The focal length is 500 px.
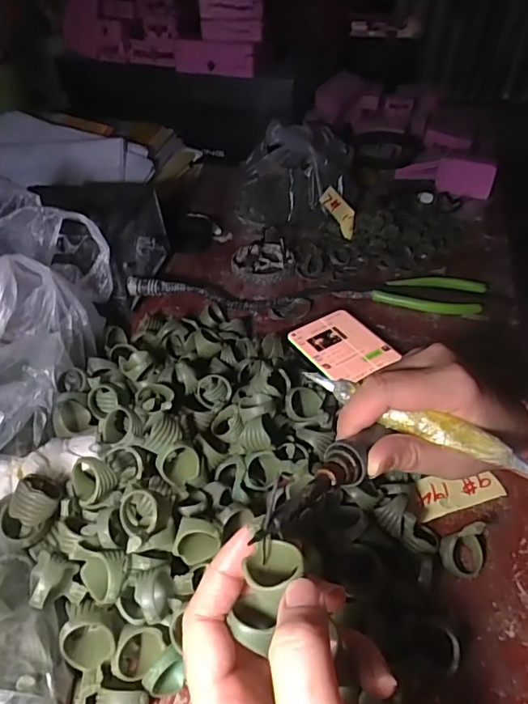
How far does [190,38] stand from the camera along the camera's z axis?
0.634 meters

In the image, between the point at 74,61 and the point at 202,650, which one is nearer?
the point at 202,650

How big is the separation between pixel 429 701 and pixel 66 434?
26.1 centimetres

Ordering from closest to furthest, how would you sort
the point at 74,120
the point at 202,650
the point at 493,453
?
1. the point at 202,650
2. the point at 493,453
3. the point at 74,120

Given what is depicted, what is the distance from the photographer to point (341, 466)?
0.249m

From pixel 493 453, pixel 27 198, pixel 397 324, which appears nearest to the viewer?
pixel 493 453

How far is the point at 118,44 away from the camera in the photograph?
65.5 centimetres

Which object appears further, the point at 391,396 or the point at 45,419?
the point at 45,419

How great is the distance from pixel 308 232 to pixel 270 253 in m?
0.069

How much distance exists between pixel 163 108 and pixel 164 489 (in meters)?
0.651

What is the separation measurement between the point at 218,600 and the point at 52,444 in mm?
175

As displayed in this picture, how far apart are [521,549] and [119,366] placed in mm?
312

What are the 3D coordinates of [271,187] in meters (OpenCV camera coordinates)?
(0.009, -0.202, 0.606)

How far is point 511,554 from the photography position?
1.037 ft

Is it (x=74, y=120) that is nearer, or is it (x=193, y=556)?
(x=193, y=556)

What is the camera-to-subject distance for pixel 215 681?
188 millimetres

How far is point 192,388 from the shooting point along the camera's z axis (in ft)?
1.204

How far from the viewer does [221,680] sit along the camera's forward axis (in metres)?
0.189

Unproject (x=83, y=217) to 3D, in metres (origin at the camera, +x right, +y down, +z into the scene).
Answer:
(-0.148, -0.111, 0.407)

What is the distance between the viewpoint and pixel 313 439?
343mm

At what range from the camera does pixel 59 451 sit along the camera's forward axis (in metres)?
0.324

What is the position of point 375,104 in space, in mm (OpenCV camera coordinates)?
(184, -409, 818)

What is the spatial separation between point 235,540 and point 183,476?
9.6cm
